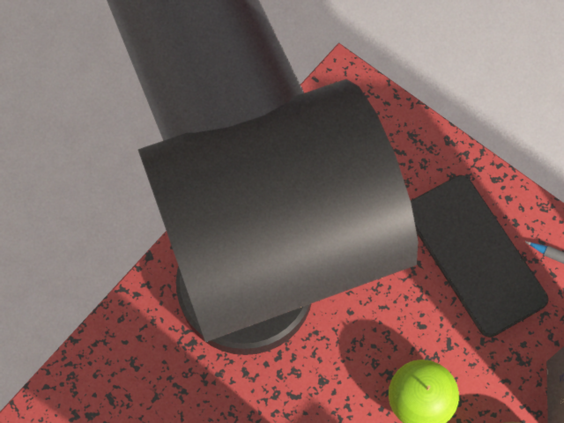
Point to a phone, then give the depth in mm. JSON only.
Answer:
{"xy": [477, 256], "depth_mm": 975}

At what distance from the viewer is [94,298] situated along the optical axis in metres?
1.901

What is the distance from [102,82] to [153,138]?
0.168 m

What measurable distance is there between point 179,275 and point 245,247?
1.675ft

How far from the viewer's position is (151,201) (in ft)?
6.458

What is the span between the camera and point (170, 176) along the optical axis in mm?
449

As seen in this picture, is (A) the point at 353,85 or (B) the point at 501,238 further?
(B) the point at 501,238

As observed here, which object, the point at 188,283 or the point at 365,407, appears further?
the point at 365,407

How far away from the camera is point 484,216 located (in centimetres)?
99.0

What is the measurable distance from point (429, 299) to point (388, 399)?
0.106m

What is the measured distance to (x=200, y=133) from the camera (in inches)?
18.66

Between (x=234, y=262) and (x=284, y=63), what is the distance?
0.116 m

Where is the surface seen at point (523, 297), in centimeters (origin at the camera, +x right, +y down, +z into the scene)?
(23.0, 8.2, 96.1)

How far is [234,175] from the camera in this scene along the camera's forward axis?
44.6 centimetres

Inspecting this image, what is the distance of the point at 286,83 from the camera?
1.615 feet

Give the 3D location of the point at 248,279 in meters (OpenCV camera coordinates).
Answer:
(-0.015, 0.030, 0.448)

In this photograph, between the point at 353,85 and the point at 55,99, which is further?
the point at 55,99

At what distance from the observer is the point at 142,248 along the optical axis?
1934 mm
